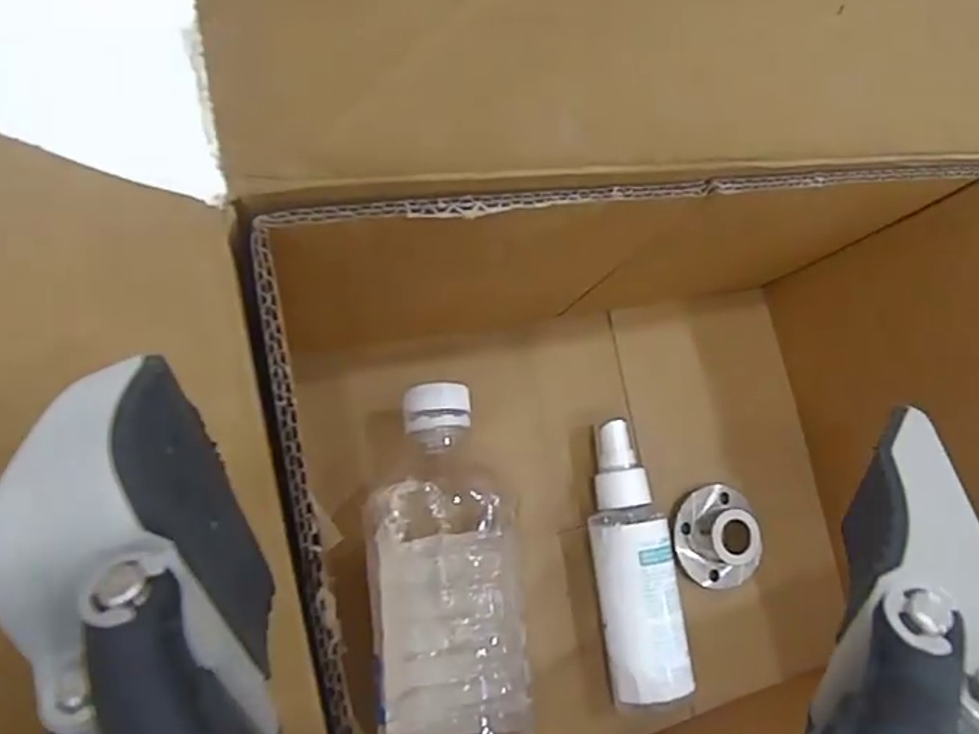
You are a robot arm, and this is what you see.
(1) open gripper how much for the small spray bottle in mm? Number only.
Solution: 37
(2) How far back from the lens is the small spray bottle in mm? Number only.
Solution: 320
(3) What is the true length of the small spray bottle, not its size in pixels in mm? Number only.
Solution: 132
